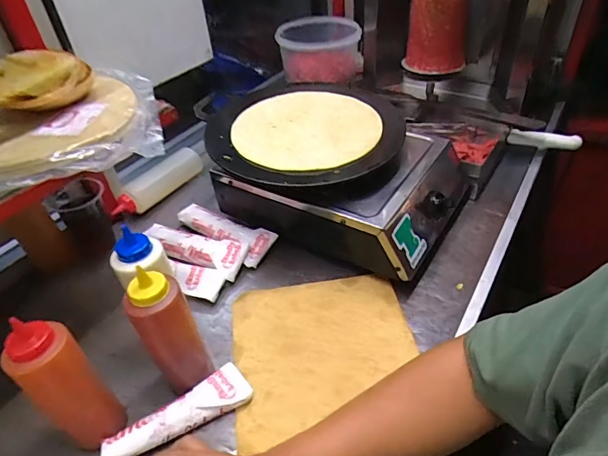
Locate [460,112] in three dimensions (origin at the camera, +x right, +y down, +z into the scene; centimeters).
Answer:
(34.3, -25.1, 93.5)

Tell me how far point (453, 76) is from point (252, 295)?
0.68m

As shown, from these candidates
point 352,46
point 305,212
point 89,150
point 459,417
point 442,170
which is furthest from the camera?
point 352,46

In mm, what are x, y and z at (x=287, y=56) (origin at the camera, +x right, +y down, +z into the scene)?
(-40, -420, 1065)

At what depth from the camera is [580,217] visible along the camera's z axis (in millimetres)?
1169

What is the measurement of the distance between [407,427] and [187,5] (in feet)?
2.77

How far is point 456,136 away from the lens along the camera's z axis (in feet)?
3.00

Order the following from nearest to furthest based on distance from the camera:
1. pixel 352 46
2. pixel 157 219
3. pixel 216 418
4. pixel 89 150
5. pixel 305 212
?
pixel 89 150 → pixel 216 418 → pixel 305 212 → pixel 157 219 → pixel 352 46

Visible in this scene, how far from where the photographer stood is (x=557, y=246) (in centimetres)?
121.9

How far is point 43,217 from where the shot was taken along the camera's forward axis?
741 millimetres

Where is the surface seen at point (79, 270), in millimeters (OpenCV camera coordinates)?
(-374, 71, 746)

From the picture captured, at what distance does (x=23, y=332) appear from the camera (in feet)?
1.39

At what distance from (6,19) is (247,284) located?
0.50 metres

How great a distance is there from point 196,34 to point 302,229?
510 mm

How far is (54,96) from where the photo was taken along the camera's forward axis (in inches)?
19.09

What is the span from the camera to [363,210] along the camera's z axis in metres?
0.64

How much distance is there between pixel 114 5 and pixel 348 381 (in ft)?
2.60

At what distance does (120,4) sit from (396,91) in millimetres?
659

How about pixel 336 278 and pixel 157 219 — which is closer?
pixel 336 278

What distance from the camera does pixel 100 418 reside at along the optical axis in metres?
0.51

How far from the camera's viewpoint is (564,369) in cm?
29.0

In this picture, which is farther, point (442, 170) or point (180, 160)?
point (180, 160)

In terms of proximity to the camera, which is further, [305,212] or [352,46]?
[352,46]
